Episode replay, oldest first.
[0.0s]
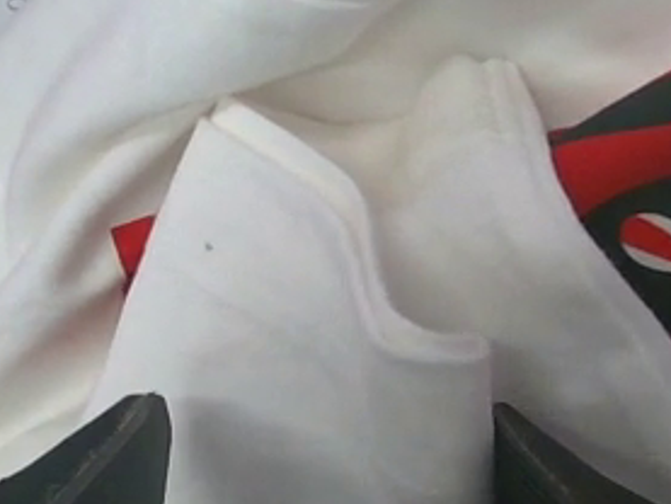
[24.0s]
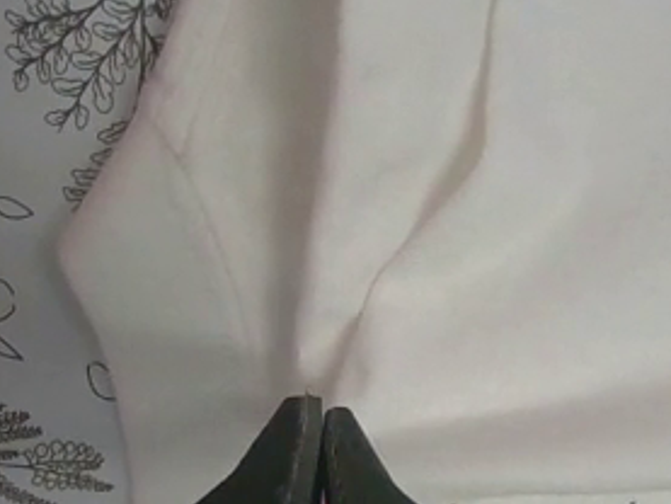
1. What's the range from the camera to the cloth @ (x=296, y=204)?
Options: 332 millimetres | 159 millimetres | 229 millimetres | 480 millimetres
159 millimetres
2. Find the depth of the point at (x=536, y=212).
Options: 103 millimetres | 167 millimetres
167 millimetres
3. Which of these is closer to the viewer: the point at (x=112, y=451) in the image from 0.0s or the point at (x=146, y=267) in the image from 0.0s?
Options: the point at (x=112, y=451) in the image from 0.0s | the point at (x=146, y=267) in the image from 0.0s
the point at (x=112, y=451) in the image from 0.0s
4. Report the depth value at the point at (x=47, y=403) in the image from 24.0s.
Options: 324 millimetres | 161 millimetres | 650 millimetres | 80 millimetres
161 millimetres
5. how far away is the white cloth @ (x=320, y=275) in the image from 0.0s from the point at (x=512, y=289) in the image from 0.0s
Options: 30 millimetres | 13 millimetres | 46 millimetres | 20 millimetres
30 millimetres
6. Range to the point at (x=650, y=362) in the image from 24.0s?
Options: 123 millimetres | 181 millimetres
181 millimetres
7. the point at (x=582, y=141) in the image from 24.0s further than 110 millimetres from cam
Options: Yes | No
Yes
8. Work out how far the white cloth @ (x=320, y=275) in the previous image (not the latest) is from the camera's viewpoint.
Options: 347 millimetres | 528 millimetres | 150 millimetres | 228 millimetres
150 millimetres
